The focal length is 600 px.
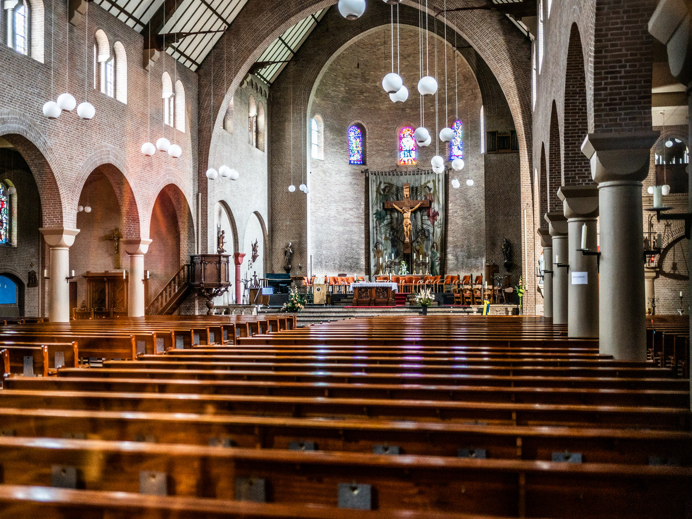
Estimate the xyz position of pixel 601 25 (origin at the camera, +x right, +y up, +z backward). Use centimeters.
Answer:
(301, 276, -711)

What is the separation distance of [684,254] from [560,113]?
11.6 m

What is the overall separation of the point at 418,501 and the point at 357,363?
3.18 meters

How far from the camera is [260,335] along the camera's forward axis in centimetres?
991

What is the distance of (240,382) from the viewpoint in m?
4.22

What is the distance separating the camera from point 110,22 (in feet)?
52.5

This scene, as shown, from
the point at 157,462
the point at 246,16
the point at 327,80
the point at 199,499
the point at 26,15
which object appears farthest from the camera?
the point at 327,80

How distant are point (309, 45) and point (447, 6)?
7.16m

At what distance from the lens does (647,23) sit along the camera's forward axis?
7128mm

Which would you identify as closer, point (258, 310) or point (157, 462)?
point (157, 462)

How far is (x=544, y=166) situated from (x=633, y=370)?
37.0ft

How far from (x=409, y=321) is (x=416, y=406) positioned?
982cm

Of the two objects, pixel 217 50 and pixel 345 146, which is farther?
pixel 345 146

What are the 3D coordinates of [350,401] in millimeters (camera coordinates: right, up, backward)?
(25, -833, -3505)

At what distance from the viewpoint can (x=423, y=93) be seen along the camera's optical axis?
33.1ft

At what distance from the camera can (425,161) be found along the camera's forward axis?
96.7ft

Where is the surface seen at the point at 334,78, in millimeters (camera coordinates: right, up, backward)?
(-564, 8571, -28244)

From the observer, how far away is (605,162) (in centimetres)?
692

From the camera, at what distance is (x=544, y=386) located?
14.4ft

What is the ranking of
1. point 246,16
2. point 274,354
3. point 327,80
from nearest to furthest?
point 274,354 → point 246,16 → point 327,80

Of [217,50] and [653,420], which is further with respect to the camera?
[217,50]

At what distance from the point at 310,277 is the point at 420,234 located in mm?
6211

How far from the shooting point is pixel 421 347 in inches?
282
